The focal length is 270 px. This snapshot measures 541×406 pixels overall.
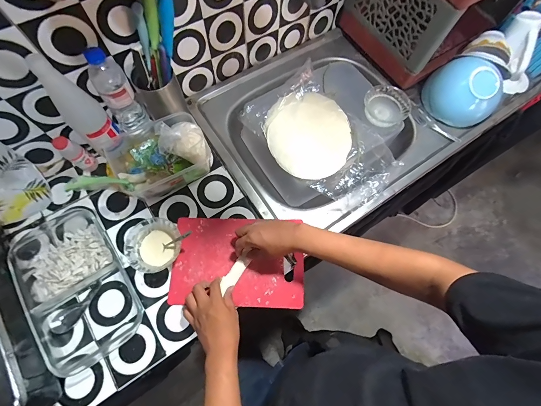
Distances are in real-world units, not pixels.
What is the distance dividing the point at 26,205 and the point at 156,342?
1.439 ft

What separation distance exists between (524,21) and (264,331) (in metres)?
1.39

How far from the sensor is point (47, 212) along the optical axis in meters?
0.61

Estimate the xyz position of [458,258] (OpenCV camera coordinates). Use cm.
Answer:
(101.1, 29.8, 145.6)

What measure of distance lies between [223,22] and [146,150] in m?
0.34

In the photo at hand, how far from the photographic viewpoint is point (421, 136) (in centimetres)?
72.4

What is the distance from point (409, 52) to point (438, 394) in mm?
718

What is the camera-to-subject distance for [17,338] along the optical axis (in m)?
0.48

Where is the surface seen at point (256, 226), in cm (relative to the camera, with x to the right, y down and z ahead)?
(-2.7, 4.6, 52.9)

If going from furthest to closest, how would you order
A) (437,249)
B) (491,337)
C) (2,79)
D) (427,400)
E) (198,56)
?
(437,249) > (198,56) > (2,79) > (491,337) > (427,400)

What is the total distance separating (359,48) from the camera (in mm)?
795

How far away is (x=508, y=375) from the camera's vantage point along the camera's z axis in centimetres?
22.4

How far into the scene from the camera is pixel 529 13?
67.3cm

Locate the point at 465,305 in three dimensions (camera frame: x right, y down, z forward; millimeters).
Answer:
(228, 119, 317)

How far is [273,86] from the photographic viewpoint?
71.0cm

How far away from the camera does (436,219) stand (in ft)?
5.04

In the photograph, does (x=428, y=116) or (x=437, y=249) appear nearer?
(x=428, y=116)

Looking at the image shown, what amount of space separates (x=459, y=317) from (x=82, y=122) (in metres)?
0.70

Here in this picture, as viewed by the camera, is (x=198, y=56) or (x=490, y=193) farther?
(x=490, y=193)

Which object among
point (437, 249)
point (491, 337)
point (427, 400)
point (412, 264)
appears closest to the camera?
point (427, 400)

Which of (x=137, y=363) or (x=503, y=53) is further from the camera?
(x=503, y=53)

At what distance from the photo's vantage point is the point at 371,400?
0.966 feet

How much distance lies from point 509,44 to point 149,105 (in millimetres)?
933
